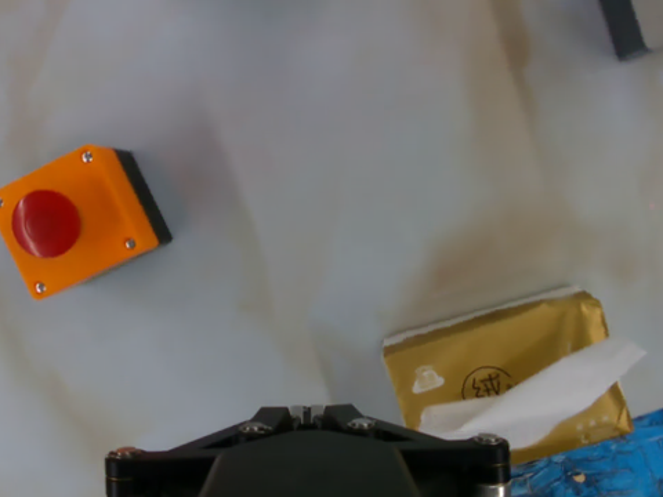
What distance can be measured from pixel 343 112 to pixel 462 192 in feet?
0.323

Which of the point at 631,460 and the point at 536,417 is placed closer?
the point at 536,417

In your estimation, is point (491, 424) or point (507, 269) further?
point (507, 269)

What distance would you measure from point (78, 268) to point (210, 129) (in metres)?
0.131

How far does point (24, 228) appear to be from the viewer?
36.5 cm

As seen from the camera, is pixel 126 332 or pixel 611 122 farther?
pixel 126 332

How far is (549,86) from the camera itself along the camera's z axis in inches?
16.61

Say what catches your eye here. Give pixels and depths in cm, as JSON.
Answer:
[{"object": "blue cloth", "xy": [652, 453], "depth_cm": 43.8}]

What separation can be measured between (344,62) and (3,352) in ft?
1.083

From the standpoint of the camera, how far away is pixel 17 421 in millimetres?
468

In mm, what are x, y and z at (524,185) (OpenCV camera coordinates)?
(131, -43, 429)

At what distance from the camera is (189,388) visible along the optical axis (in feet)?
1.501

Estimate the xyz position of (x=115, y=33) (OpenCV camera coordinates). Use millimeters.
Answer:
(-151, -150, 434)

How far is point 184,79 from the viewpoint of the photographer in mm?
435

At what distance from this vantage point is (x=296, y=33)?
0.427m

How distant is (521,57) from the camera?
421 millimetres

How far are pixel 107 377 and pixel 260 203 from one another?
0.175 m

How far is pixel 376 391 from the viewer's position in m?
0.449
